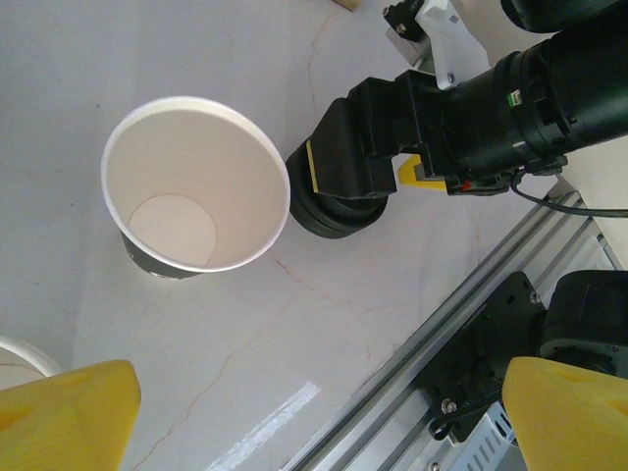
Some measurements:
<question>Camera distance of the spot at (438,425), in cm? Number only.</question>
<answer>32.7</answer>
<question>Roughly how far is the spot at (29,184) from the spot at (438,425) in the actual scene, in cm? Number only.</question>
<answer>35.6</answer>
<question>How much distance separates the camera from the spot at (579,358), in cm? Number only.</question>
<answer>27.2</answer>
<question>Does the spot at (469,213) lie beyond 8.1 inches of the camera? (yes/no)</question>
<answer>Yes.</answer>
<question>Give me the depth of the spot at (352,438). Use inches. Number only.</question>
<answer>11.7</answer>
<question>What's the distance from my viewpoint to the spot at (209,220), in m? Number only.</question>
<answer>0.291</answer>
